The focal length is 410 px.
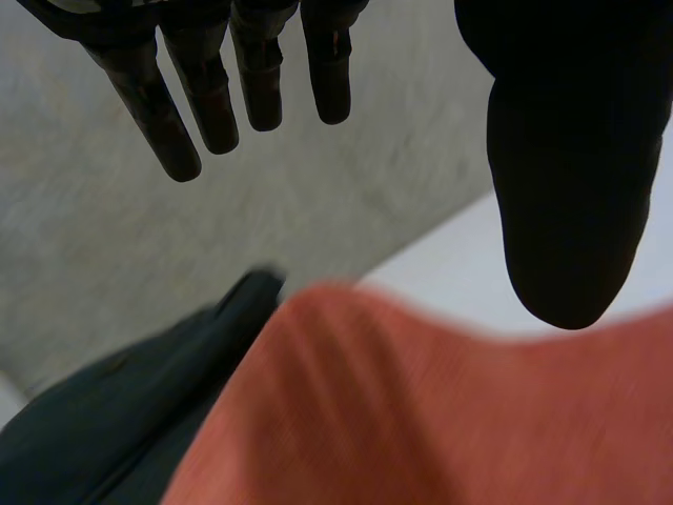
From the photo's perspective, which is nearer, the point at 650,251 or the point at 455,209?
the point at 650,251

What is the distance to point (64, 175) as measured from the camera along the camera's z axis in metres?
0.557

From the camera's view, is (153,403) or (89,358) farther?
(89,358)

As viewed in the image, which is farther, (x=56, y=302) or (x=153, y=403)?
(x=56, y=302)

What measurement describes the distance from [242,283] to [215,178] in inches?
14.22

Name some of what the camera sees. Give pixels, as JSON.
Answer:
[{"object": "dark garment", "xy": [105, 421]}, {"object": "orange cloth", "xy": [421, 421]}]

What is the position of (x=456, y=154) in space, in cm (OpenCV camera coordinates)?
(21.8, -18.6, 75.2)

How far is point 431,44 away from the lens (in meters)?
0.707

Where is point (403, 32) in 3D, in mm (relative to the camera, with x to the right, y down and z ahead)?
(110, -376, 688)

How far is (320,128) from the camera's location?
2.178 feet

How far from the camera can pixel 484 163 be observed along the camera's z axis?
774 mm

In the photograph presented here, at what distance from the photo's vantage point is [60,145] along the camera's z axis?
55.1 centimetres

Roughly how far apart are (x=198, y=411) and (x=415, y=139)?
0.596 meters

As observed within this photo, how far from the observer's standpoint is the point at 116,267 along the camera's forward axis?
0.593 metres

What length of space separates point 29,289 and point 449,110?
715mm

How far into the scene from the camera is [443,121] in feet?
2.408

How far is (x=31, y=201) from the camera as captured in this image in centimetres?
54.9

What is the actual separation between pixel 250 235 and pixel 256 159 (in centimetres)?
11.8
